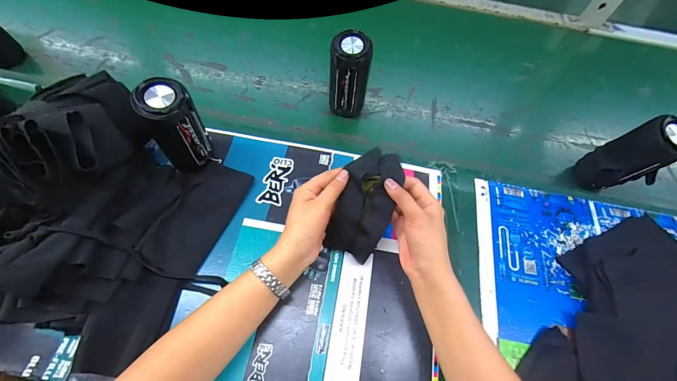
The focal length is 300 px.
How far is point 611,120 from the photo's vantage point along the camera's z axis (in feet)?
1.93

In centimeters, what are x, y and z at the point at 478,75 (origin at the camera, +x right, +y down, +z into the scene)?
(29.1, -24.1, 63.2)

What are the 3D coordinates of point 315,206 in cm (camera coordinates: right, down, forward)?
(-2.8, 2.0, 37.3)

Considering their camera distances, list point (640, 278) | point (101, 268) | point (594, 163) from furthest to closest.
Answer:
point (594, 163), point (640, 278), point (101, 268)

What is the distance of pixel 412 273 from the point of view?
0.37 m

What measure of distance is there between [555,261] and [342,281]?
0.32 meters

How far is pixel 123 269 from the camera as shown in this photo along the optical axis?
0.36 m

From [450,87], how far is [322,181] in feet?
1.25

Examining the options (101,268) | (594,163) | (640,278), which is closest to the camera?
(101,268)

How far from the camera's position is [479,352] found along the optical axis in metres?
0.32

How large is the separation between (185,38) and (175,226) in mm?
416

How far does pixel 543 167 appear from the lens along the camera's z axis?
0.53 meters

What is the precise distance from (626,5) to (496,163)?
105.3cm

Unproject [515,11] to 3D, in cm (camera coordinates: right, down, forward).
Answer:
(42.1, -42.5, 72.1)

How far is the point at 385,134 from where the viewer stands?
550mm

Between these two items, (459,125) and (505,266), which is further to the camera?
(459,125)

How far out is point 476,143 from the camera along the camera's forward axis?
1.787 ft

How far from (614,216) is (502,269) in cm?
22.3

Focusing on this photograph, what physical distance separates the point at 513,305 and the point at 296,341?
0.974 feet

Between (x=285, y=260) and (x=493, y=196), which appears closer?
(x=285, y=260)

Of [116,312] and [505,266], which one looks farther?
[505,266]

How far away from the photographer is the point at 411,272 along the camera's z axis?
1.220 ft

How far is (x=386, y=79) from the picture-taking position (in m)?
0.60
